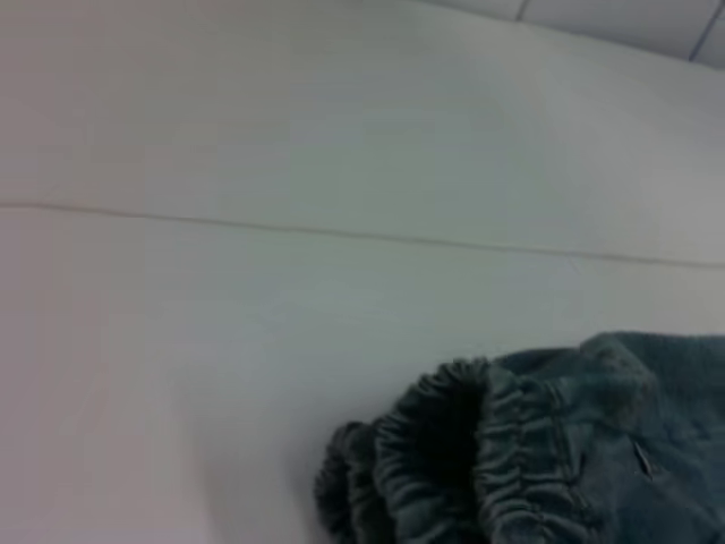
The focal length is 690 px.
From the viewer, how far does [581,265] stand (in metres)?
0.439

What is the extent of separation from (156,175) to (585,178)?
348 mm

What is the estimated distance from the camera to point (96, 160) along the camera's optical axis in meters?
0.372

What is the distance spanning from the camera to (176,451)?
0.240 metres

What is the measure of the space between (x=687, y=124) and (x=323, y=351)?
0.655 meters

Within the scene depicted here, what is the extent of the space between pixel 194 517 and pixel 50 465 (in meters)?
0.049

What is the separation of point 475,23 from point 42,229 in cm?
71.0

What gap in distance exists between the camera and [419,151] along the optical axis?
0.510m

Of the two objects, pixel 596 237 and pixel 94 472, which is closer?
pixel 94 472

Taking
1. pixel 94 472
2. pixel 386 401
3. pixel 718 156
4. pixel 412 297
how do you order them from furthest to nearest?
pixel 718 156, pixel 412 297, pixel 386 401, pixel 94 472

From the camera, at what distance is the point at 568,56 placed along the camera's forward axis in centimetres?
88.8

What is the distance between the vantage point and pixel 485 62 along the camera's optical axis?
0.755 metres

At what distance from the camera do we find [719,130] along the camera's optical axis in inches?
31.75

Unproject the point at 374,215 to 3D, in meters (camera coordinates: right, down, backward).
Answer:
(0.012, -0.036, -0.412)

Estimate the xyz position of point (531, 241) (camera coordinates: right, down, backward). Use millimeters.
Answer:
(114, -22, -445)

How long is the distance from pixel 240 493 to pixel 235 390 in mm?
46

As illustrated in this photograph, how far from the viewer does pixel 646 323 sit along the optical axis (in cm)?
40.6

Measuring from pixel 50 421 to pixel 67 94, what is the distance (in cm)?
25.4

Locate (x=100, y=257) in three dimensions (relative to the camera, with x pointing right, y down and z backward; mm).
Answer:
(-113, -8, -310)

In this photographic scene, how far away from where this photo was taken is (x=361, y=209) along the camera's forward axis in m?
0.415

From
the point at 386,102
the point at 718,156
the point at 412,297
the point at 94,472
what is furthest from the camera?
the point at 718,156

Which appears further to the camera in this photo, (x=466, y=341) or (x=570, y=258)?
(x=570, y=258)

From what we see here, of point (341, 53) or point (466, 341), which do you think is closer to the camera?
point (466, 341)
